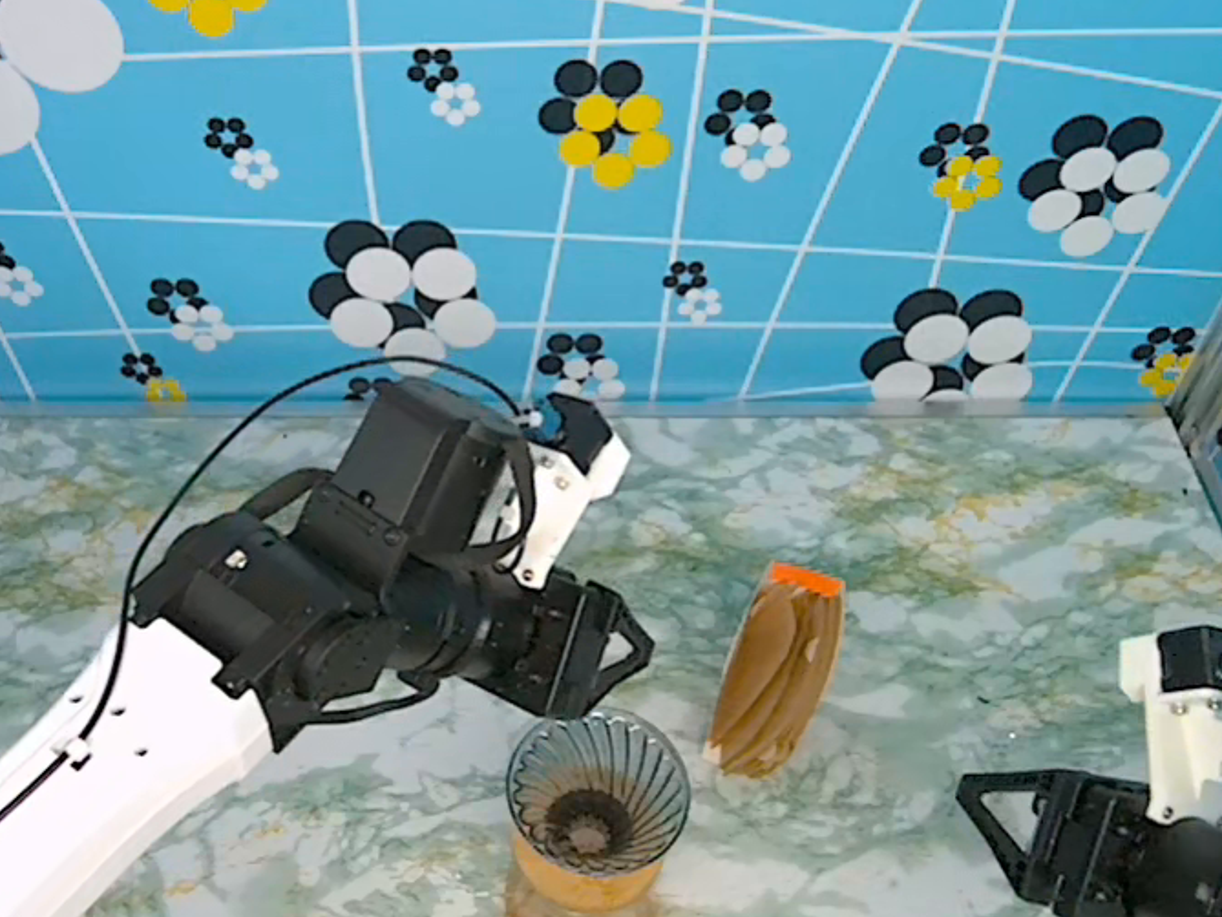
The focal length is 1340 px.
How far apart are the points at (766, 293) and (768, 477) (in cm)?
16.2
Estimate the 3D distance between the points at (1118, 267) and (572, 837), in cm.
69.7
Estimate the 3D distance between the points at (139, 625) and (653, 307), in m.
0.799
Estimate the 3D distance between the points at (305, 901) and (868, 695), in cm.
45.5
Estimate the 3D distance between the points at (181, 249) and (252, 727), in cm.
74.2
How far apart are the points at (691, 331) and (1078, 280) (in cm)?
33.2
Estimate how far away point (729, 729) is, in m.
0.991
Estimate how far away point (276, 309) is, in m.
1.192
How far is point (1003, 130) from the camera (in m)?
1.050
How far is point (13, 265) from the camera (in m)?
1.159
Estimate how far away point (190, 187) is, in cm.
109.4
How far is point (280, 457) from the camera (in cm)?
119.3
